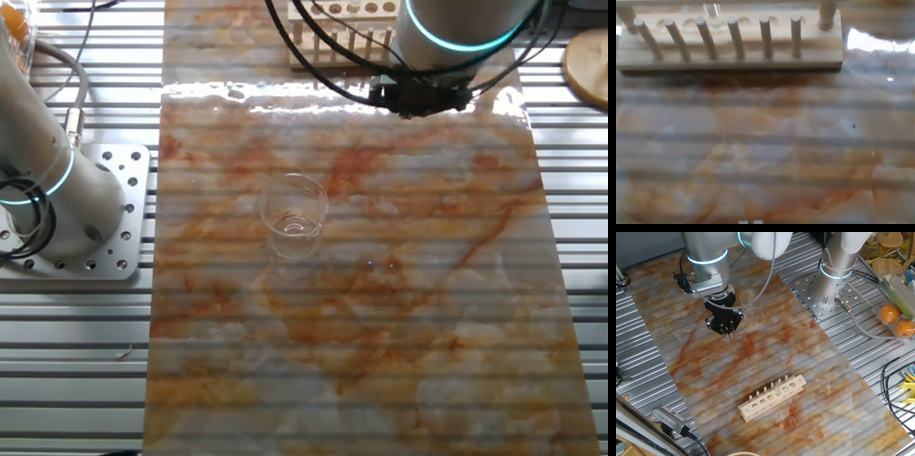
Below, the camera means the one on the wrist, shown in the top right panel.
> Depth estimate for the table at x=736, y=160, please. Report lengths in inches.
16.4 inches.
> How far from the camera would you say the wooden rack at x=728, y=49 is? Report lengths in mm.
450 millimetres.
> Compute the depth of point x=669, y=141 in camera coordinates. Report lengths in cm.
43.0 centimetres.
